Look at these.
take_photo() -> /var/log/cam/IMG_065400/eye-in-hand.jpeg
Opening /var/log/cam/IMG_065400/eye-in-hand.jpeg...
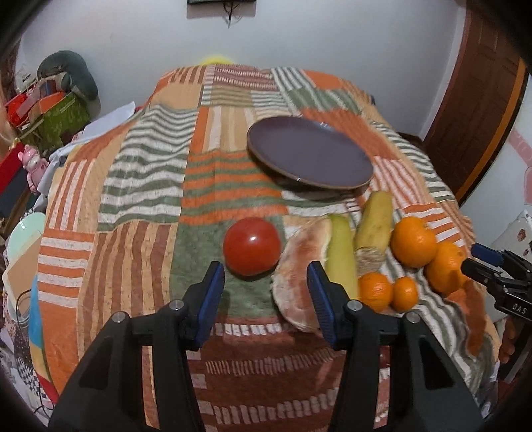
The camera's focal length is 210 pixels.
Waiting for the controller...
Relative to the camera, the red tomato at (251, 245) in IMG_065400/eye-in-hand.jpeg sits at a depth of 15.6 centimeters.
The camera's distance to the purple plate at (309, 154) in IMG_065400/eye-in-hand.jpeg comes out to 29.4 centimeters.
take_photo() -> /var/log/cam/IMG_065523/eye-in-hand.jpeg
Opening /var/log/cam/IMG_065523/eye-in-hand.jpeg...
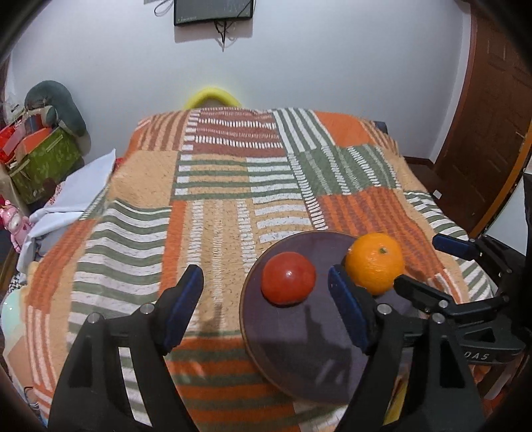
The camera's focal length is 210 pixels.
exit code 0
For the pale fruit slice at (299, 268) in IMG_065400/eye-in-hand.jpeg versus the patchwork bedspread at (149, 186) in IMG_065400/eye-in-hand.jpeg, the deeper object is the patchwork bedspread.
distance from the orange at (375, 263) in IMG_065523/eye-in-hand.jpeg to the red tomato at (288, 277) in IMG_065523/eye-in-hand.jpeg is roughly 8.7 centimeters
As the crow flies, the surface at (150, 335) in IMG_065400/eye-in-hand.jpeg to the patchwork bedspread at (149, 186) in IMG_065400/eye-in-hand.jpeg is 20.7 centimeters.
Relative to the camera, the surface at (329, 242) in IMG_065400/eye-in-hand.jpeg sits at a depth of 16.7 centimeters.
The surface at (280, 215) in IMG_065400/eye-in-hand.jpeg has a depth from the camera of 21.6 centimeters.
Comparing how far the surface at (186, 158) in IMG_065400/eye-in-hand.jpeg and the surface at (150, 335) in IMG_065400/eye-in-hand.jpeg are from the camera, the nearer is the surface at (150, 335) in IMG_065400/eye-in-hand.jpeg.
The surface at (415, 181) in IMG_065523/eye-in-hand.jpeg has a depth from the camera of 38.2 centimeters.
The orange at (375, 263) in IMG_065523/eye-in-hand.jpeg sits 17.3 centimeters from the camera.
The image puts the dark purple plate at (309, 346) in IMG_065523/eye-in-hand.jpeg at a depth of 15.6 centimeters.
